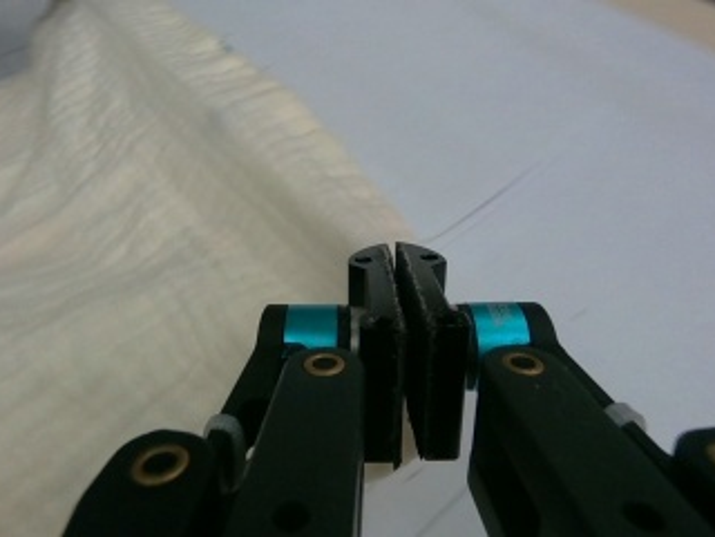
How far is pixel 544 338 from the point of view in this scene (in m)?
0.079

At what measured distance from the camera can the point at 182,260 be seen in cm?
20.2

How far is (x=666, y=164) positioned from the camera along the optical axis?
235mm

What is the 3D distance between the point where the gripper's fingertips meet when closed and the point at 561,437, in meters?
0.062

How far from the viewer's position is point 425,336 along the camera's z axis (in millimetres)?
80

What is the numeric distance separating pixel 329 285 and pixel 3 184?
6.70 inches

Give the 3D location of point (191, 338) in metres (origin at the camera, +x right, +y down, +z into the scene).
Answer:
(-0.063, 0.027, 0.182)

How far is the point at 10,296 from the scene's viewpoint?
19.2cm

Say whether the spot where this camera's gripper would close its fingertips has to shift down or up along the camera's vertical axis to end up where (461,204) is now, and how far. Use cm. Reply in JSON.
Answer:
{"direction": "up", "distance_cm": 3.5}

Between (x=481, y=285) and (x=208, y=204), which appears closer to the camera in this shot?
(x=481, y=285)

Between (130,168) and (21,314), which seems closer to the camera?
(21,314)

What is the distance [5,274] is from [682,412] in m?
0.265

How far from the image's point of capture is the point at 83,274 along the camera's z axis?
0.198 metres

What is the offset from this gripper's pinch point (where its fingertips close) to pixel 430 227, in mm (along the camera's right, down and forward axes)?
(26, -24, 100)

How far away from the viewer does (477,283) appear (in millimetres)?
198

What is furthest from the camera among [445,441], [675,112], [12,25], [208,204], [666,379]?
[12,25]

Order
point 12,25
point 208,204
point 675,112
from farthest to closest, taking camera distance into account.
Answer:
point 12,25 → point 675,112 → point 208,204

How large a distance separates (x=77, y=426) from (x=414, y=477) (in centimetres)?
11.6

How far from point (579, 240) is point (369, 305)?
0.156m

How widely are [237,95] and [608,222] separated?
19.3 cm

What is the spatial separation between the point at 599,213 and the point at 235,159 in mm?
168

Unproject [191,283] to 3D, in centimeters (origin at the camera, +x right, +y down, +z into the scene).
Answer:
(-6.8, 0.6, 19.6)

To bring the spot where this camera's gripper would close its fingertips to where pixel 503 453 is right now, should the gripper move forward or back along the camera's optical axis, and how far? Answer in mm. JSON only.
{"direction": "back", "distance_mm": 48}

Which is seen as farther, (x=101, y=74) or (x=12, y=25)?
(x=12, y=25)

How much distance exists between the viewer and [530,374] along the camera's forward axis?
2.63 inches

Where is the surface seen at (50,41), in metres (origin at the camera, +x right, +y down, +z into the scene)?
(-0.189, -0.140, 0.290)

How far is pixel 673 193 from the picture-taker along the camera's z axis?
0.737 feet
